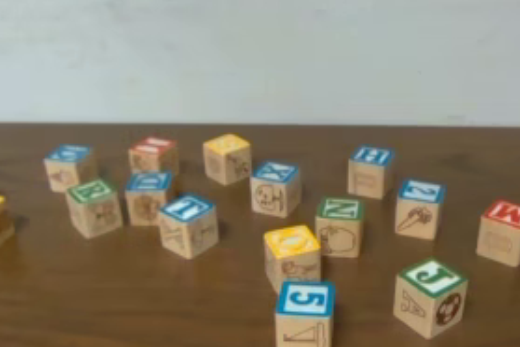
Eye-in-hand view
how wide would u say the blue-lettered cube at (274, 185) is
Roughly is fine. 0.04 meters
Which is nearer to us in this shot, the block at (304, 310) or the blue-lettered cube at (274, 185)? the block
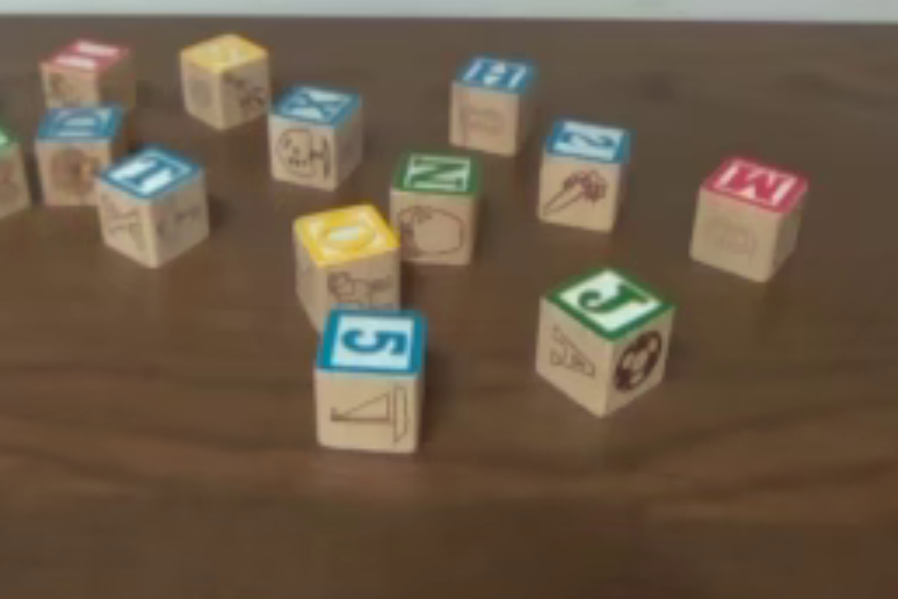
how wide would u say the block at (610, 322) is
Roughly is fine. 0.04 meters
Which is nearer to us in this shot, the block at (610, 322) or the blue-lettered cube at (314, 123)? the block
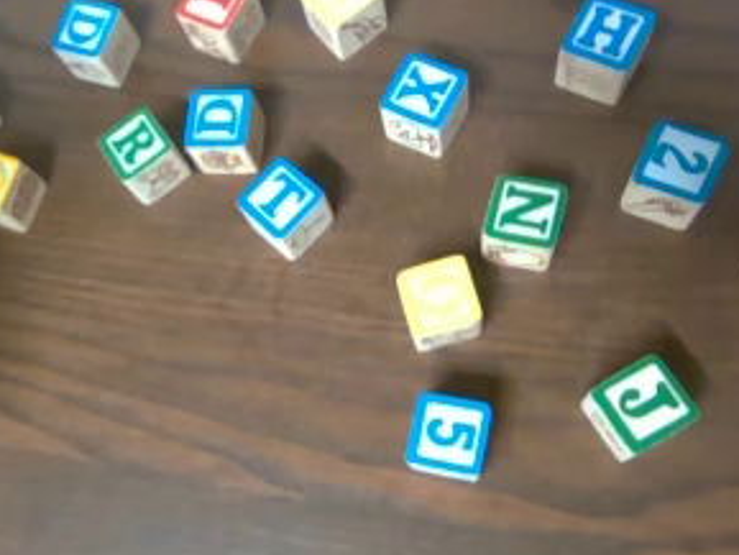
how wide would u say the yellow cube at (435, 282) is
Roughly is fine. 0.03 meters
